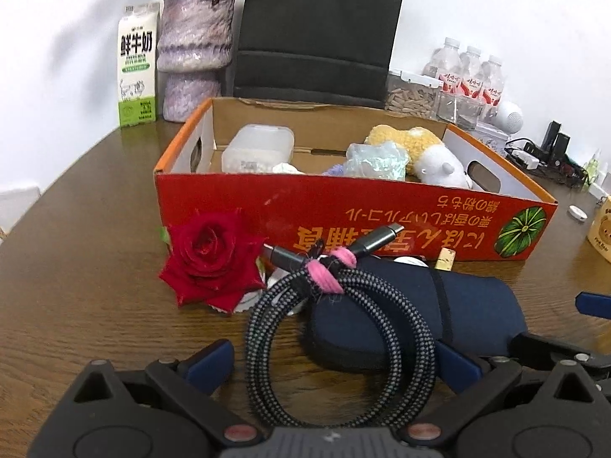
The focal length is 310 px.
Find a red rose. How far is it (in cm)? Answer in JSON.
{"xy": [209, 258], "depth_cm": 14.9}
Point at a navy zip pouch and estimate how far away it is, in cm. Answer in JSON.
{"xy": [480, 310], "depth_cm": 17.4}
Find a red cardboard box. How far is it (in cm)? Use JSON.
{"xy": [336, 217], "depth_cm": 20.0}
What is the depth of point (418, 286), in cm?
17.4
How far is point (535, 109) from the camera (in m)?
0.645
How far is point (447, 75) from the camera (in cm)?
52.8
